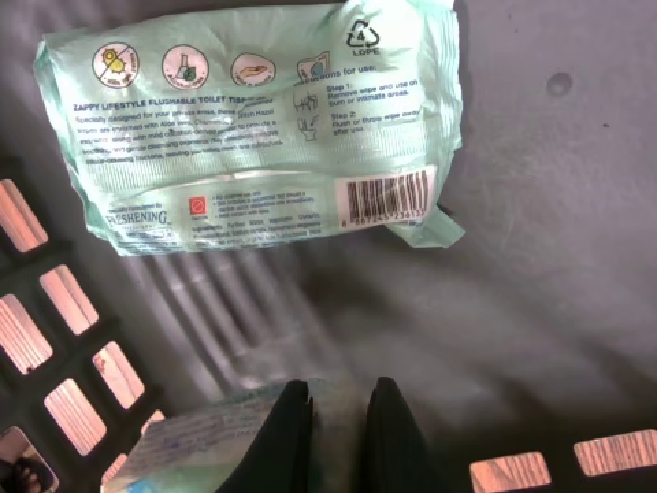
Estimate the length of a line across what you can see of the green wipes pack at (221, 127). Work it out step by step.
True size ≈ 12.0 cm
Edge pixels: (57, 132), (460, 121)
Size in the image = √((460 − 57)² + (132 − 121)²) = 403 px
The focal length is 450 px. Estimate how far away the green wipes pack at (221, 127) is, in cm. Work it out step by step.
Distance = focal length × true size ÷ size in the image = 450 × 12.0 ÷ 403 = 13.4 cm
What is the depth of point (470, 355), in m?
0.172
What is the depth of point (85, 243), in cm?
17.4
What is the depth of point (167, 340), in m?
0.191
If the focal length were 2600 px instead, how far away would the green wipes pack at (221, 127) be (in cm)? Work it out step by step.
Distance = focal length × true size ÷ size in the image = 2600 × 12.0 ÷ 403 = 77.4 cm
